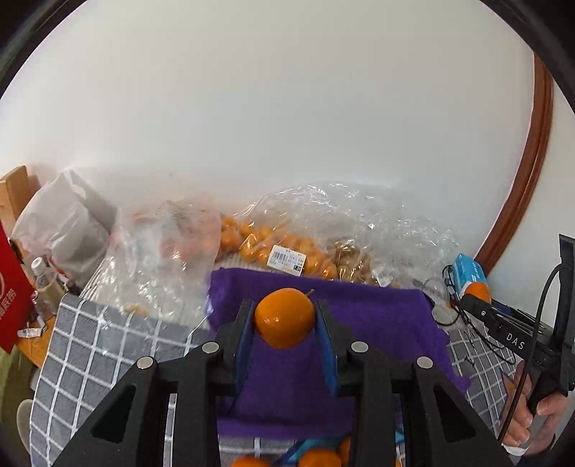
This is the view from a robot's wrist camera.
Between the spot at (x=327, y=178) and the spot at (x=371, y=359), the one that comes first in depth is the spot at (x=371, y=359).
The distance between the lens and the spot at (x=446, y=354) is 24.0 cm.
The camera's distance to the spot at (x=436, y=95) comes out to 27.6 cm.
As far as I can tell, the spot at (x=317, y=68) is 27.2 cm from the camera.
